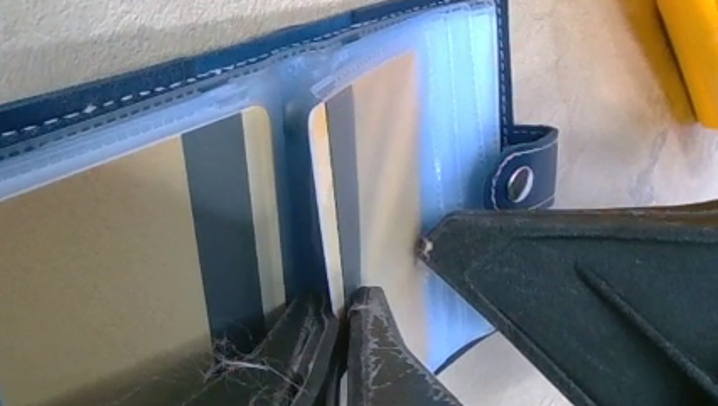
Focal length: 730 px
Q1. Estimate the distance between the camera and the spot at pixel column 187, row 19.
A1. 0.123 metres or so.

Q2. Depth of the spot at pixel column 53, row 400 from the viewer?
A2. Depth: 0.108 metres.

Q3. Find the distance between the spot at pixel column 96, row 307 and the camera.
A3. Estimated at 0.110 metres.

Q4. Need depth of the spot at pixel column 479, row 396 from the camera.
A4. Approximately 0.233 metres.

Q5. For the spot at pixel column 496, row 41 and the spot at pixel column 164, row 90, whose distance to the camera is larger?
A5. The spot at pixel column 496, row 41 is further.

